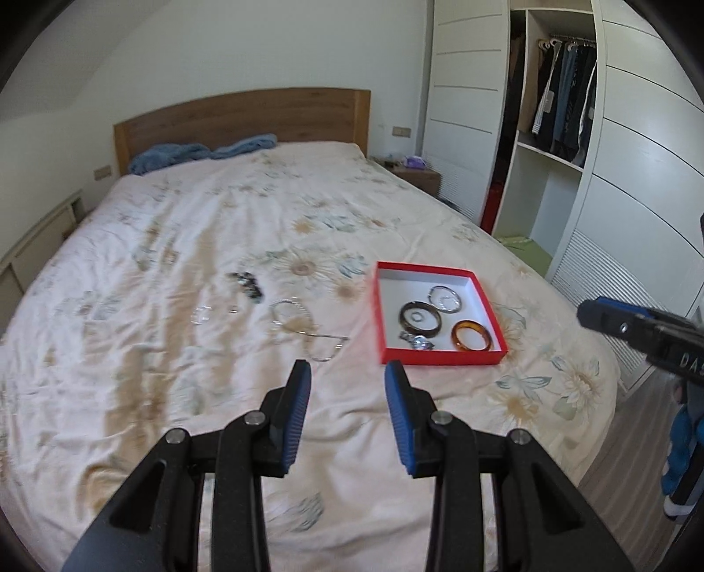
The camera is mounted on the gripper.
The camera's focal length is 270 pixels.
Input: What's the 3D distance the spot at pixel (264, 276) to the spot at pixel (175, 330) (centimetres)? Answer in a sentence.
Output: The distance is about 20.4 cm.
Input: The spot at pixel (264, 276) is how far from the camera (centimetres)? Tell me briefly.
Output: 51.5 cm.
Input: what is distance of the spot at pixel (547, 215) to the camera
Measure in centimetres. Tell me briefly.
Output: About 152.8 cm.
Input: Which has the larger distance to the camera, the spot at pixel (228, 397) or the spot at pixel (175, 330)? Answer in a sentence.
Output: It would be the spot at pixel (175, 330).
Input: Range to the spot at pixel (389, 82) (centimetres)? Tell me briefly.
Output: Around 158.3 cm.
